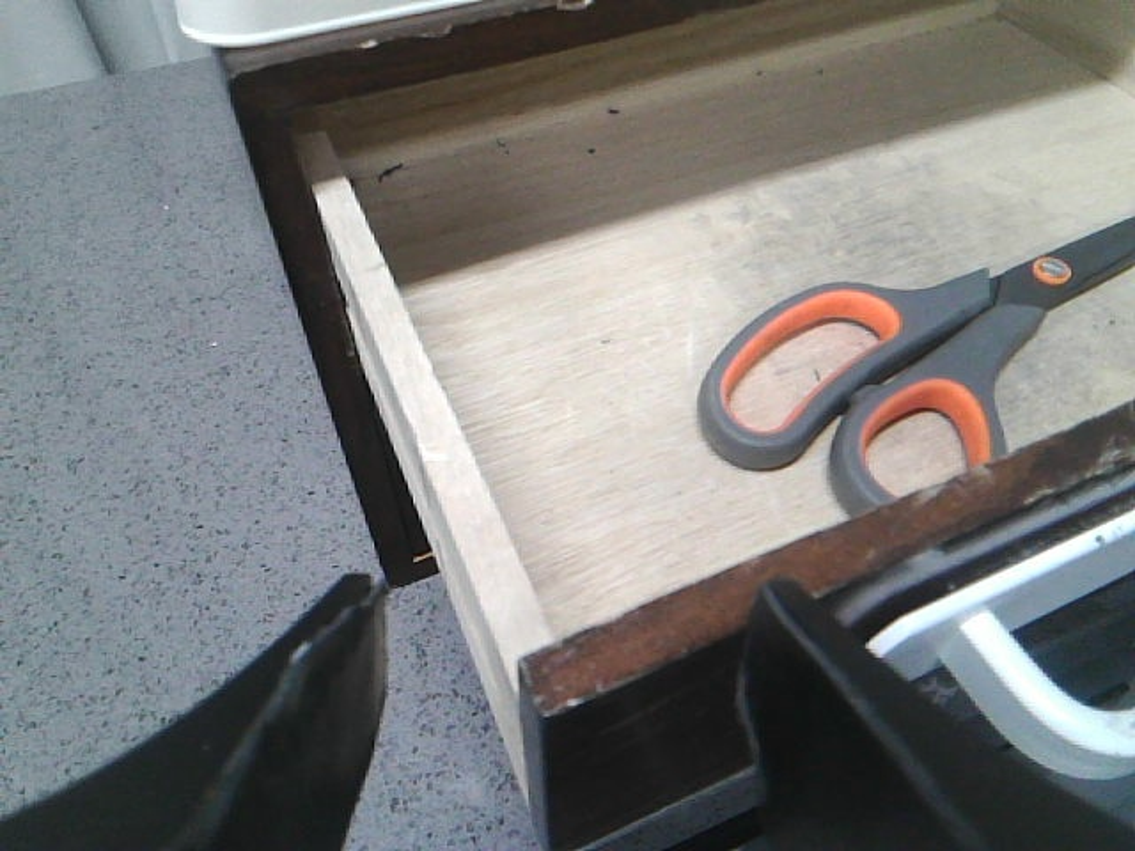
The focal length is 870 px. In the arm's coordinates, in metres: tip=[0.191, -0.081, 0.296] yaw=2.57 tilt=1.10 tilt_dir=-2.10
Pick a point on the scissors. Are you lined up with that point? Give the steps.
Scissors: pixel (947, 335)
Going straight down, the gripper lands at: (568, 667)
Offset right in the picture ≈ 0.107 m
Offset up in the picture ≈ 0.129 m
Picture right, in the arm's axes = (cos(yaw), sin(yaw)) = (cos(2.57), sin(2.57)) = (-0.841, 0.541)
Picture up, in the arm's axes = (-sin(yaw), cos(yaw)) = (-0.541, -0.841)
Move = offset right * picture right + offset up * picture up = 0.107 * (-0.841, 0.541) + 0.129 * (-0.541, -0.841) = (-0.160, -0.051) m
Goal = tip + move = (0.191, -0.081) + (-0.160, -0.051) = (0.031, -0.132) m
Length of the move = sqrt((-0.160)^2 + (-0.051)^2) = 0.168 m
Lined up (within 0.02 m)? 0.168 >= 0.02, so no
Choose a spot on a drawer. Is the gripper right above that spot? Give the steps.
Drawer: pixel (561, 199)
Going straight down, the gripper lands at: (568, 667)
Offset right in the picture ≈ -0.006 m
Offset up in the picture ≈ 0.201 m
Picture right, in the arm's axes = (cos(yaw), sin(yaw)) = (cos(2.57), sin(2.57)) = (-0.841, 0.541)
Picture up, in the arm's axes = (-sin(yaw), cos(yaw)) = (-0.541, -0.841)
Move = offset right * picture right + offset up * picture up = -0.006 * (-0.841, 0.541) + 0.201 * (-0.541, -0.841) = (-0.104, -0.172) m
Goal = tip + move = (0.191, -0.081) + (-0.104, -0.172) = (0.087, -0.253) m
Length of the move = sqrt((-0.104)^2 + (-0.172)^2) = 0.201 m
Lined up (within 0.02 m)? 0.201 >= 0.02, so no
